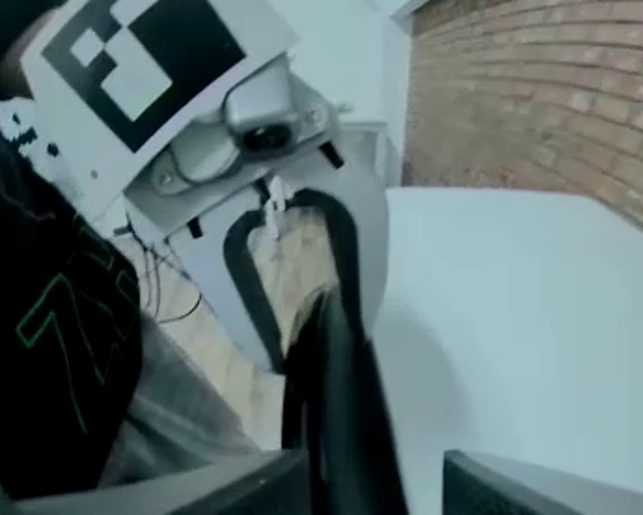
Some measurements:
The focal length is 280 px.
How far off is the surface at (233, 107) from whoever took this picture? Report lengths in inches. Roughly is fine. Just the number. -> 4
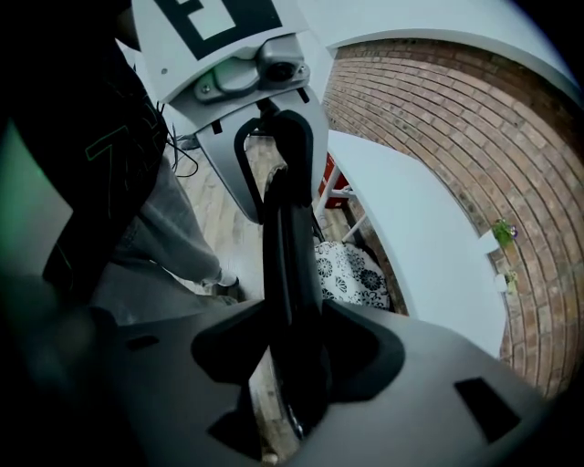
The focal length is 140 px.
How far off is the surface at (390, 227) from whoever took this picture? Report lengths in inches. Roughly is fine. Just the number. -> 7
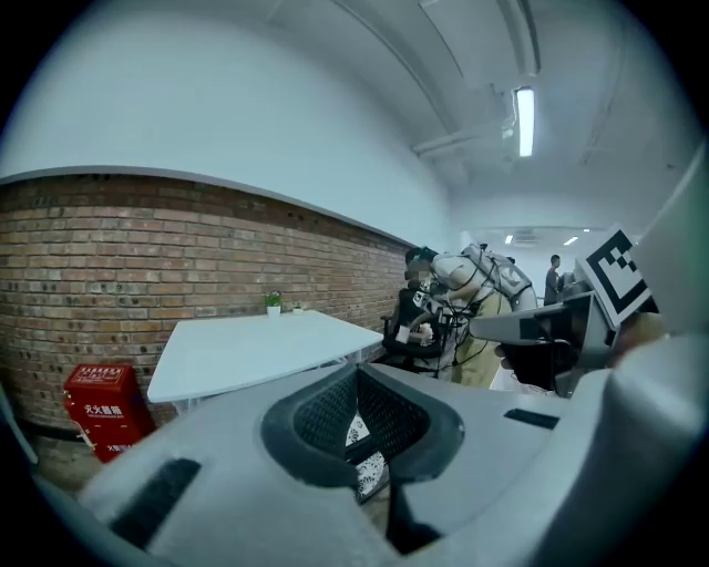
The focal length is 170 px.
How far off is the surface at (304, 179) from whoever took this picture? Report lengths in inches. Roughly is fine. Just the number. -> 35
